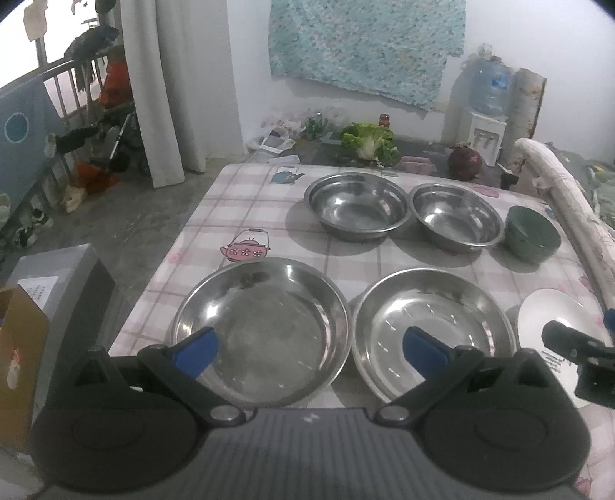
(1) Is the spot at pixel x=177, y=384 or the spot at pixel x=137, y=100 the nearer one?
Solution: spot at pixel x=177, y=384
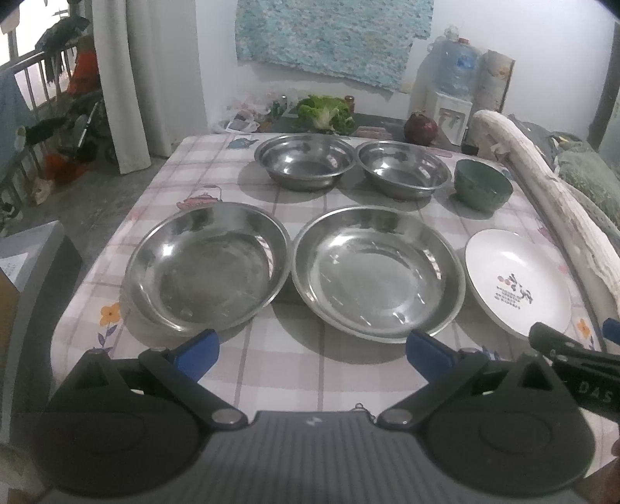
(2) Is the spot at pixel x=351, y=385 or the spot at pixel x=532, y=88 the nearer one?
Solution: spot at pixel x=351, y=385
